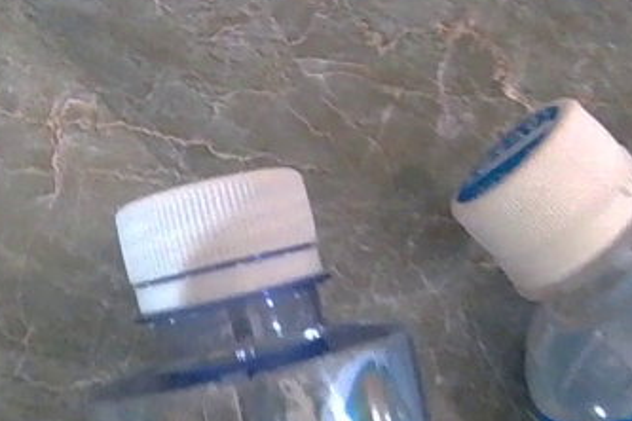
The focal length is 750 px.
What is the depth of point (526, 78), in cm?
17.4
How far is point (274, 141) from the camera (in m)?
0.157
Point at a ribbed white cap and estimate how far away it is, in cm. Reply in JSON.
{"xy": [558, 190], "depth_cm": 12.6}
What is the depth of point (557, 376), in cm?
14.4
